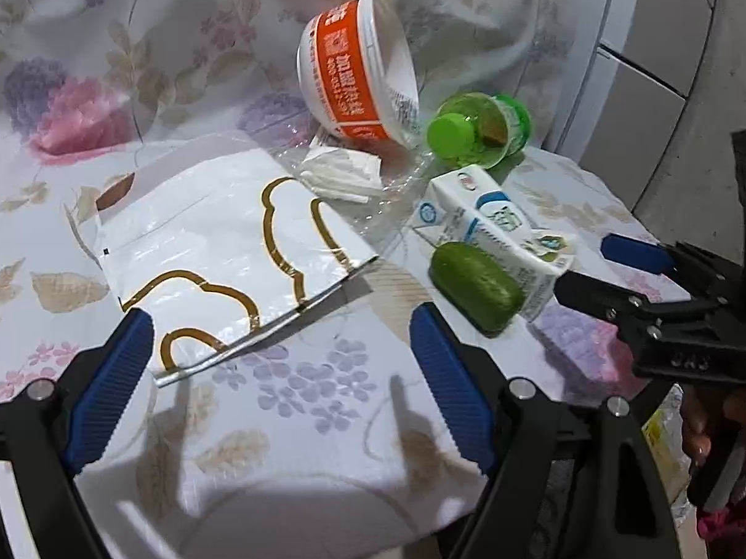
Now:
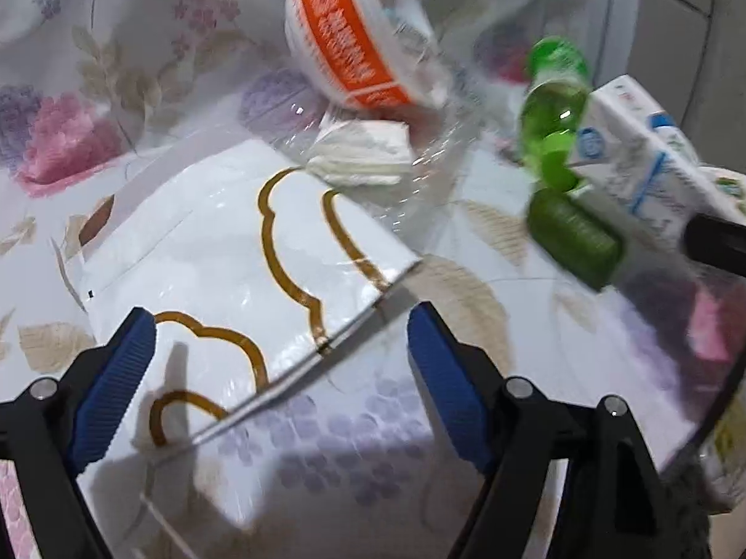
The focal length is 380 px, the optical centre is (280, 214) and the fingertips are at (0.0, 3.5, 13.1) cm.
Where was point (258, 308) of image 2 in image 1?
[255, 275]
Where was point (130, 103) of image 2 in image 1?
[146, 97]
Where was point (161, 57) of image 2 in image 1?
[182, 63]
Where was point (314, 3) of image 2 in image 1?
[327, 44]
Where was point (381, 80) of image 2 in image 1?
[368, 117]
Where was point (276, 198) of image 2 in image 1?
[276, 197]
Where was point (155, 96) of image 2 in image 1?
[169, 96]
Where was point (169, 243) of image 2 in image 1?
[183, 219]
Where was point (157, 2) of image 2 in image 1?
[190, 14]
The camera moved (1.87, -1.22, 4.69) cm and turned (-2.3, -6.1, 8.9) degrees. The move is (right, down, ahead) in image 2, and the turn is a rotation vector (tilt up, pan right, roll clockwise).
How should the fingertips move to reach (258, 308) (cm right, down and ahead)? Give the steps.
In image 1: (255, 275)
Lens distortion: small
Corrected for the turn = (255, 275) rotated by (2.3, 6.1, -8.9) degrees = (304, 259)
Parallax in y = 259 − 308 = -49 px
Pixels from centre = 259 − 214 = 45 px
Depth = (focal length × move down − pixels from centre × move ahead) / parallax = (380 × (-1.22) − 45 × 4.69) / (-49) = (-463.6 − 211.05) / (-49) = -674.65 / (-49) = 13.8 cm
Right of the camera = (x − centre x) × depth / focal length = (258 − 280) × 13.8 / 380 = -0.8 cm
Down from the camera = (y − centre y) × depth / focal length = (308 − 214) × 13.8 / 380 = 3.4 cm
From the fingertips = (right, down, depth) − fingertips = (-0.8, 3.4, 13.8) − (0.0, 3.5, 13.1) = (-0.8, -0.1, 0.7) cm
If I closed now, would that point be between the fingertips? maybe
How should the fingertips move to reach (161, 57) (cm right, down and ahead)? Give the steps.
In image 1: (182, 63)
Lens distortion: significant, but it mostly cancels in the depth
Corrected for the turn = (182, 63) rotated by (2.3, 6.1, -8.9) degrees = (200, 63)
Parallax in x = 200 − 161 = 39 px
Pixels from centre = 200 − 280 = -80 px
Depth = (focal length × move right − pixels from centre × move ahead) / parallax = (380 × 1.87 − (-80) × 4.69) / 39 = (710.6 − (-375.2)) / 39 = 1085.8 / 39 = 27.8 cm
Right of the camera ≈ -9.6 cm
Down from the camera ≈ -12.7 cm
From the fingertips = (right, down, depth) − fingertips = (-9.6, -12.7, 27.8) − (0.0, 3.5, 13.1) = (-9.6, -16.2, 14.7) cm
If I closed now, would that point be between the fingertips? no
